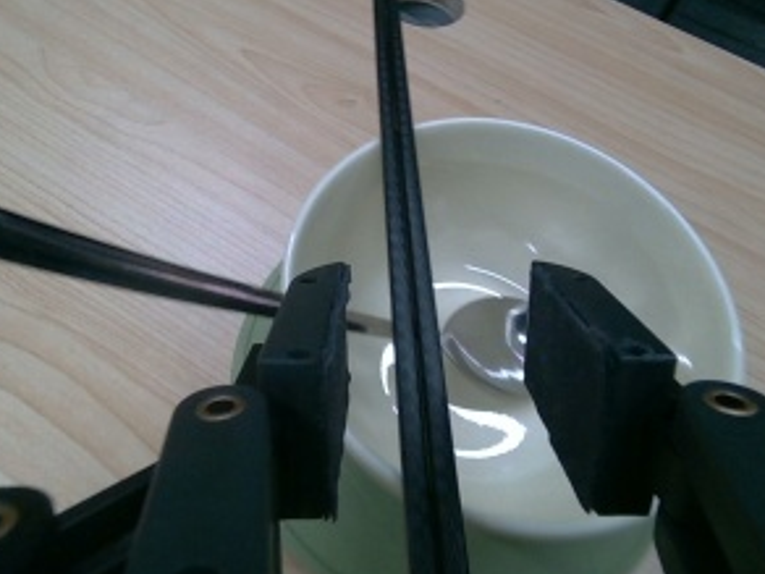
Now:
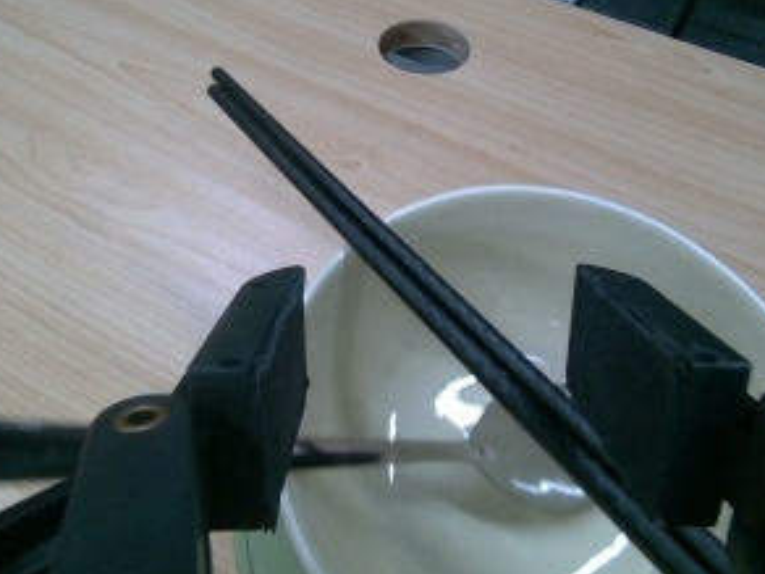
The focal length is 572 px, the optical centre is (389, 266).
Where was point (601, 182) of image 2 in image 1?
[572, 139]
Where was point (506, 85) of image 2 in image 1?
[495, 44]
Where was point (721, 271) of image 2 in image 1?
[662, 203]
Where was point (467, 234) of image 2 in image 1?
[454, 159]
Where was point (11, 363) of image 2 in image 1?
hidden
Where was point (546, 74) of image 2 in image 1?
[532, 38]
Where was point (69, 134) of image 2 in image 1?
[80, 49]
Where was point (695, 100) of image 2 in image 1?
[664, 75]
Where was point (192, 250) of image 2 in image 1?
[198, 165]
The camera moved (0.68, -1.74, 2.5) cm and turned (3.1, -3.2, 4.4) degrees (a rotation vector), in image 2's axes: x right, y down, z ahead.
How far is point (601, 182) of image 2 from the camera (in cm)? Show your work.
Same point in image 1: (572, 139)
Lens distortion: small
Corrected for the turn = (572, 139) rotated by (-3.1, 3.2, -4.4) degrees = (596, 154)
Parallax in y = 154 - 182 = -28 px
Pixels from centre = 154 - 266 = -112 px
Depth = (focal length · move down - pixels from centre · move ahead) / parallax = (572 · (-1.74) - (-112) · 2.5) / (-28) = (-995.28 - (-280)) / (-28) = -715.28 / (-28) = 25.5 cm
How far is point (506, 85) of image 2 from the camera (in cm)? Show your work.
Same point in image 1: (495, 44)
Lens distortion: small
Corrected for the turn = (495, 44) rotated by (-3.1, 3.2, -4.4) degrees = (510, 68)
Parallax in y = 68 - 85 = -17 px
Pixels from centre = 68 - 266 = -198 px
Depth = (focal length · move down - pixels from centre · move ahead) / parallax = (572 · (-1.74) - (-198) · 2.5) / (-17) = (-995.28 - (-495)) / (-17) = -500.28 / (-17) = 29.4 cm
